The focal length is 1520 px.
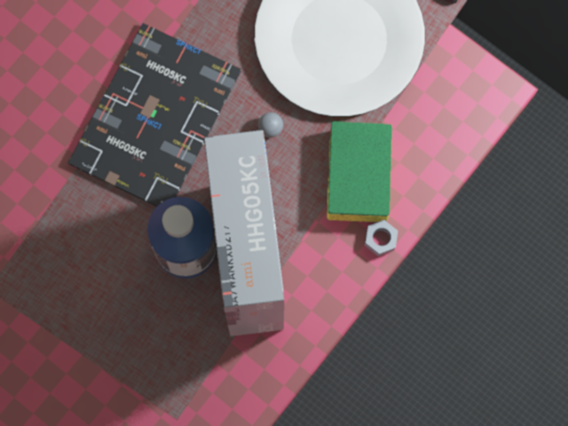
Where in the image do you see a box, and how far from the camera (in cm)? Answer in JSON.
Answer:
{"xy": [245, 232], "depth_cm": 144.6}

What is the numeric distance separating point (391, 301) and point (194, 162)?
96.7 centimetres

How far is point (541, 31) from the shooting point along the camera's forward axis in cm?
247.5

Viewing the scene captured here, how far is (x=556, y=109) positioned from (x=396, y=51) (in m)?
1.019

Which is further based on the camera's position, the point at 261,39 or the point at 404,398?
the point at 404,398

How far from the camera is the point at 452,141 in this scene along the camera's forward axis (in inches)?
65.99

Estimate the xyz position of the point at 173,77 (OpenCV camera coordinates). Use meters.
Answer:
(-0.122, -0.150, 1.681)

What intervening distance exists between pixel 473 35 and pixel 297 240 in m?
1.124

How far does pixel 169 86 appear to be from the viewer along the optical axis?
1.679 metres

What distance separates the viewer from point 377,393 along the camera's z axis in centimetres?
253.9

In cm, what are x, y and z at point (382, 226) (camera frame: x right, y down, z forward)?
(10.7, 1.5, 163.8)

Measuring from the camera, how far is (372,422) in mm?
2529

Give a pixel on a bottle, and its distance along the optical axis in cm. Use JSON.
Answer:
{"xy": [182, 237], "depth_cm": 152.3}

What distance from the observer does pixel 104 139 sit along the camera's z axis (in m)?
1.665

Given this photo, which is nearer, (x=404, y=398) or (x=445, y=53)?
(x=445, y=53)

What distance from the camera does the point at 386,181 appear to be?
1.628m

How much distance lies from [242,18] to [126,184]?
231 millimetres

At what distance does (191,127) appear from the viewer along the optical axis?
1.669 m
